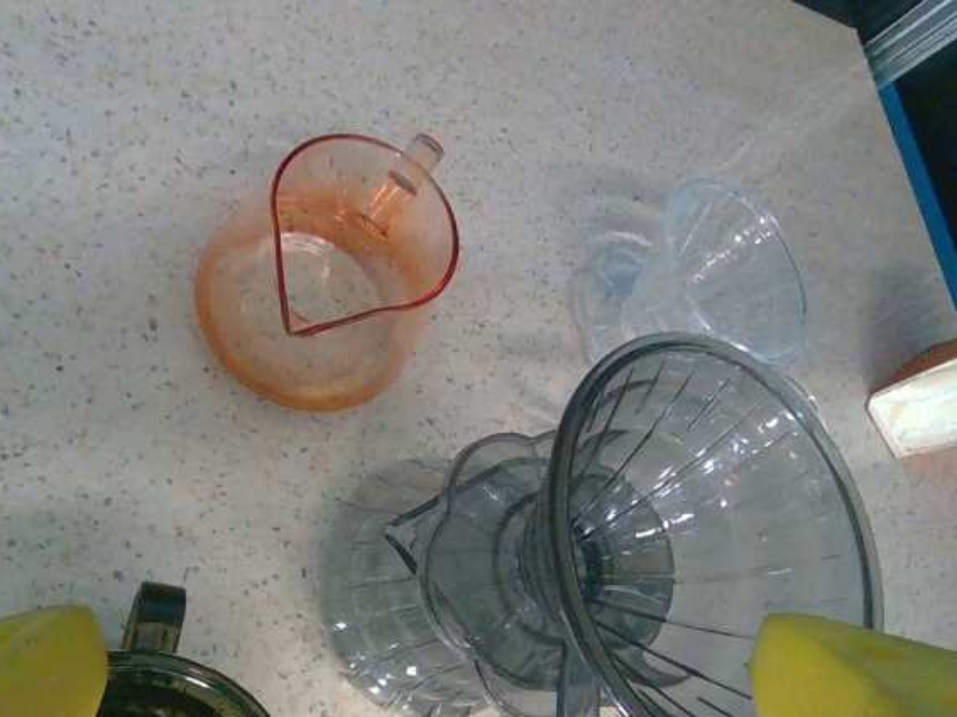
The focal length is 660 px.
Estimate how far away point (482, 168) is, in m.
0.40
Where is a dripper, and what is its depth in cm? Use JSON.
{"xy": [628, 540], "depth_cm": 20.7}
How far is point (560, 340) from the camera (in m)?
0.39
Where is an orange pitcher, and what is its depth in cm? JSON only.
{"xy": [320, 278], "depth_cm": 32.6}
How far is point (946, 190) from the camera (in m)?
0.68
